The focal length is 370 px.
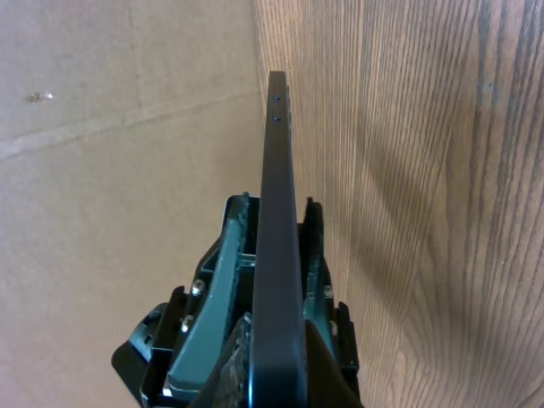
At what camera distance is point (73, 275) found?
1.394 ft

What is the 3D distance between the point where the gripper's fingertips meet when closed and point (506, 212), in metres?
0.231

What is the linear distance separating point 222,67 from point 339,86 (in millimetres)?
150

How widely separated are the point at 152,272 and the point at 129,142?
179 millimetres

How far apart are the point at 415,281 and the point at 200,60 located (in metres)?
0.323

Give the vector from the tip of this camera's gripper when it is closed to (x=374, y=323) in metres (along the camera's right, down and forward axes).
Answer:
(0.123, 0.113, 0.355)

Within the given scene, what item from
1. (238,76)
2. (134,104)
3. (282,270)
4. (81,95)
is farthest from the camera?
(238,76)

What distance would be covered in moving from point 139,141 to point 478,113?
1.066 feet

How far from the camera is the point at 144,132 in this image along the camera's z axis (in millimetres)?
401

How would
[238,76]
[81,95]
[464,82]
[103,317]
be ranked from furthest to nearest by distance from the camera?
[103,317], [238,76], [81,95], [464,82]

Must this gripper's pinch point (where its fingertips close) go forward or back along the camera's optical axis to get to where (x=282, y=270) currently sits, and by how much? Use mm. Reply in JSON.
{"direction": "back", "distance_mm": 18}

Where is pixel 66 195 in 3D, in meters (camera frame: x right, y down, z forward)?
(-0.209, -0.009, 0.382)

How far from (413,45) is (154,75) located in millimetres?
253

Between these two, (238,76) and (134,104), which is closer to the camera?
(134,104)

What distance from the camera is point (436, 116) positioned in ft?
0.887

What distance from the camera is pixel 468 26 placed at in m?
0.227

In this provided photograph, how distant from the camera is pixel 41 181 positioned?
364 millimetres

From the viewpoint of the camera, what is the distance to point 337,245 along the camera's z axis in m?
0.448

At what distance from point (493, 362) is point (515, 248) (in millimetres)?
125

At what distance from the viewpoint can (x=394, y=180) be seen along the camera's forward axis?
331 millimetres

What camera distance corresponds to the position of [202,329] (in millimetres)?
139

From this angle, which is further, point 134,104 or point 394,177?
point 134,104

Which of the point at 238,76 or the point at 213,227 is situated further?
the point at 213,227

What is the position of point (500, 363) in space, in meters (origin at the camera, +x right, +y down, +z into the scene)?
(0.201, 0.140, 0.313)

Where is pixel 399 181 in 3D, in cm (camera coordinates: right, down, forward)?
(11.5, -2.0, 32.7)

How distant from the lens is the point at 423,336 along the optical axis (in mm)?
384

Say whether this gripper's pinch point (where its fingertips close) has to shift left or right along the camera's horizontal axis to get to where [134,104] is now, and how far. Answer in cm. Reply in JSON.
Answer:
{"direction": "left", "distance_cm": 14.5}
